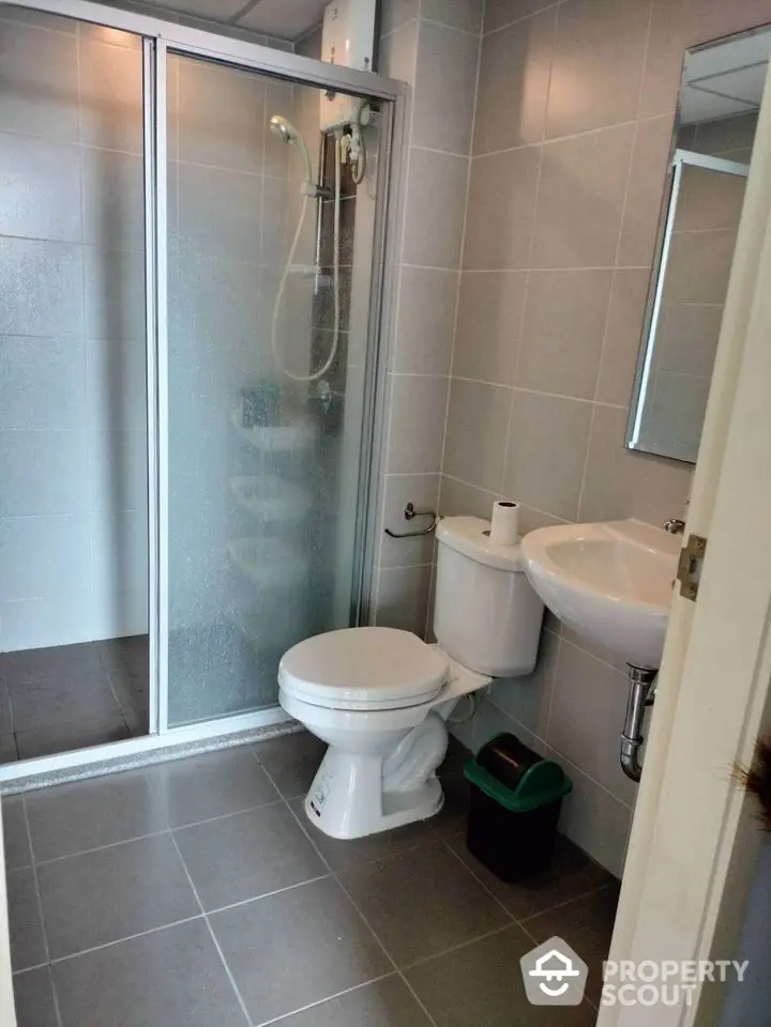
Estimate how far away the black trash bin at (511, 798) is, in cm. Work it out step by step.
Opposite edges: (508, 732), (508, 883)
Physical size ≈ 37.9 cm
Size in the image = 883 - 732 = 151 px
Focal length ≈ 770 px
Depth = focal length * physical size / size in the image = 770 * 37.9 / 151 = 193.3 cm
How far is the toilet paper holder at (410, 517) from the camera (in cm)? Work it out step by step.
Opposite edges: (384, 528), (436, 528)
Physical size ≈ 16.9 cm
Size in the image = 436 - 384 = 52 px
Depth = focal length * physical size / size in the image = 770 * 16.9 / 52 = 250.2 cm
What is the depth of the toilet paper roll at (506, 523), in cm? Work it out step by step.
Opposite edges: (507, 500), (502, 546)
Physical size ≈ 12.2 cm
Size in the image = sqrt((507 - 502)^2 + (546 - 500)^2) = 46 px
Depth = focal length * physical size / size in the image = 770 * 12.2 / 46 = 204.2 cm
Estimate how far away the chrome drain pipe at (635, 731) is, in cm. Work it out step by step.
Opposite edges: (643, 669), (630, 780)
Physical size ≈ 24.4 cm
Size in the image = sqrt((643 - 630)^2 + (780 - 669)^2) = 112 px
Depth = focal length * physical size / size in the image = 770 * 24.4 / 112 = 167.8 cm
